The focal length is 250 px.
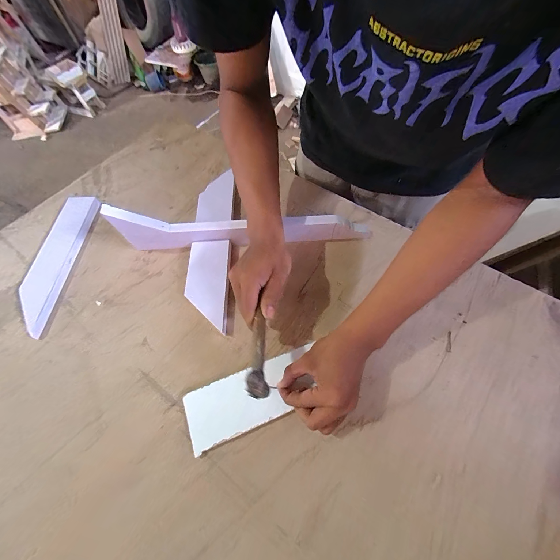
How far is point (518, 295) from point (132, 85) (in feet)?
9.150

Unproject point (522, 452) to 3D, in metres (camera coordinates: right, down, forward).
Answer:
(0.302, 0.215, 0.315)

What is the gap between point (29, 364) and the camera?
40.5cm

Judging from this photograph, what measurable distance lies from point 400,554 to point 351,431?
4.81 inches

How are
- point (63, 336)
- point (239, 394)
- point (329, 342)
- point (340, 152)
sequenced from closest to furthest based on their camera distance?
point (329, 342) < point (239, 394) < point (63, 336) < point (340, 152)

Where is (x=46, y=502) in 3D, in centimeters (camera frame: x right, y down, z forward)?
(-29.6, 28.2, 32.1)

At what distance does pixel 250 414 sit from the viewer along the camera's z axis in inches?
13.65

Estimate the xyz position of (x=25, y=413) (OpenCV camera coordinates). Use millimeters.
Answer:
(-375, 197, 374)

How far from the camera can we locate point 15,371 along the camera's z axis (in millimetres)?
400

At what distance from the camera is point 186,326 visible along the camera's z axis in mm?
418

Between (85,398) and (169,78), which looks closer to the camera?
(85,398)

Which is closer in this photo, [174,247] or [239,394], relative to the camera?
[239,394]

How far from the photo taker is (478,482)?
30.3cm

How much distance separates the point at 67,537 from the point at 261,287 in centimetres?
38.3

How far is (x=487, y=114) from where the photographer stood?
232mm

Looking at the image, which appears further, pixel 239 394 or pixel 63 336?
pixel 63 336

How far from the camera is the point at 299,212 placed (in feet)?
1.710

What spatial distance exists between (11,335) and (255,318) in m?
0.438

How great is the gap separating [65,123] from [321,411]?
2.739 meters

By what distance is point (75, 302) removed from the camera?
44.9 centimetres

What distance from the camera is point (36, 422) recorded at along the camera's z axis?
36.5 cm

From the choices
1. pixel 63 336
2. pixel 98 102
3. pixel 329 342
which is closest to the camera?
pixel 329 342

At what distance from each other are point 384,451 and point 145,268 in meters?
0.480
